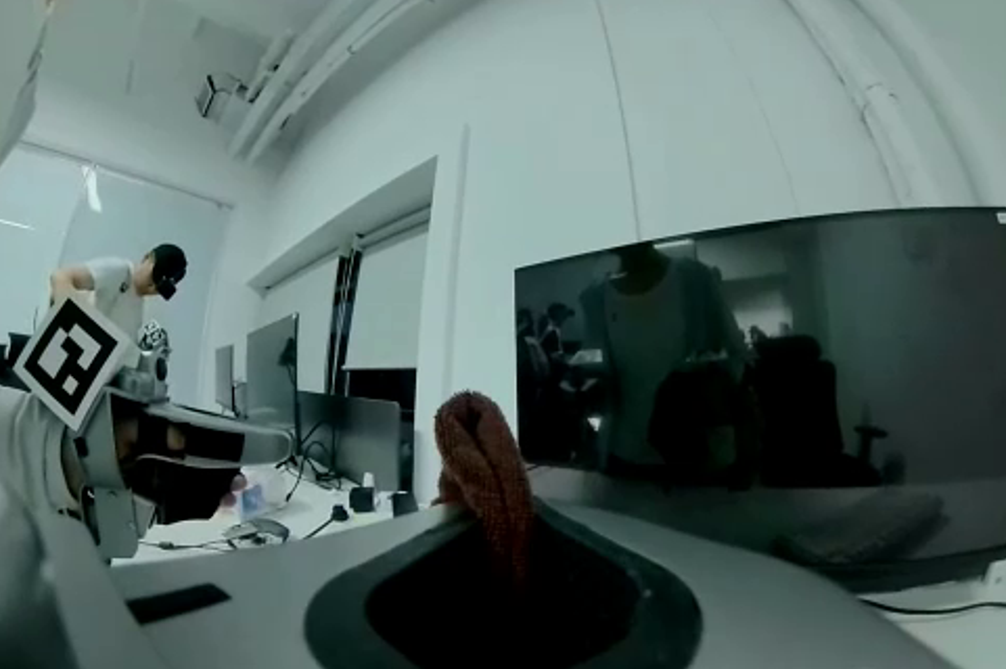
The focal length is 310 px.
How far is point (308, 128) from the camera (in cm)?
192.4
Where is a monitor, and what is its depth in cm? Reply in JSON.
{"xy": [797, 377], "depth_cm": 23.6}
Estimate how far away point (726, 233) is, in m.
0.278
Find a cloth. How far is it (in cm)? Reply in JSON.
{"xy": [479, 460], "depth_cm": 7.4}
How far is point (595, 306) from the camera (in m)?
0.358
